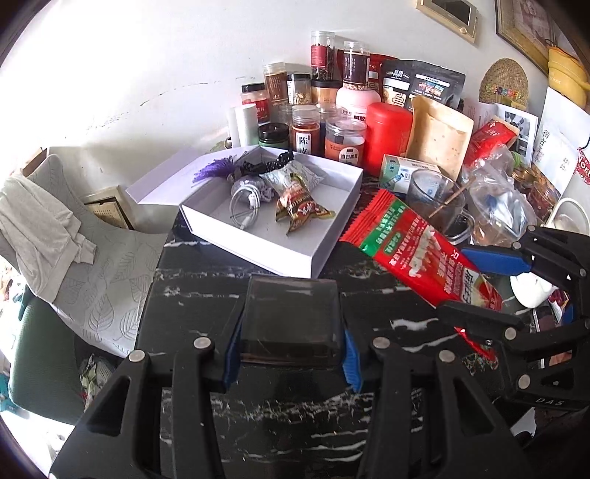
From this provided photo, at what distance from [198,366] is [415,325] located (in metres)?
0.268

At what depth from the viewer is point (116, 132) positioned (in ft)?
1.758

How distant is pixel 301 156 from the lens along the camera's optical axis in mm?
422

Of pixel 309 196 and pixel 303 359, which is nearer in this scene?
pixel 303 359

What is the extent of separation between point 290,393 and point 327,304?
0.551ft

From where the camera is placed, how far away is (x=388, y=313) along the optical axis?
25.6 cm

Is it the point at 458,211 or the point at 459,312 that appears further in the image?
the point at 458,211

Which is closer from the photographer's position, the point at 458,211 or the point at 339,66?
the point at 458,211

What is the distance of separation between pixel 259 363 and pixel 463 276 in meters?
0.130

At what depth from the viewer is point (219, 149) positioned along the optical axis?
0.587 metres

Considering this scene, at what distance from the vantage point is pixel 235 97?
528mm

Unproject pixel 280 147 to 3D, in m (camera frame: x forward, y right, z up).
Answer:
(0.485, -0.025, 0.203)

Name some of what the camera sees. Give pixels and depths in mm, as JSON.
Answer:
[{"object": "white wall", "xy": [147, 74], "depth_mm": 426}, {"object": "marble table", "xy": [207, 290], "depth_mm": 288}, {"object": "dark rigid case", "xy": [291, 316], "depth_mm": 92}]

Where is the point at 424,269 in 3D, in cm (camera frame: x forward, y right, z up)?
(11.2, 7.5, -1.8)

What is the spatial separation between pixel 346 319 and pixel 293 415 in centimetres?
17.2

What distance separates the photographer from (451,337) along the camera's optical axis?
0.221 meters

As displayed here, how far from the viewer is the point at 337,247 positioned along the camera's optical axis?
333 millimetres

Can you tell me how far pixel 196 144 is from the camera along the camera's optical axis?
24.46 inches
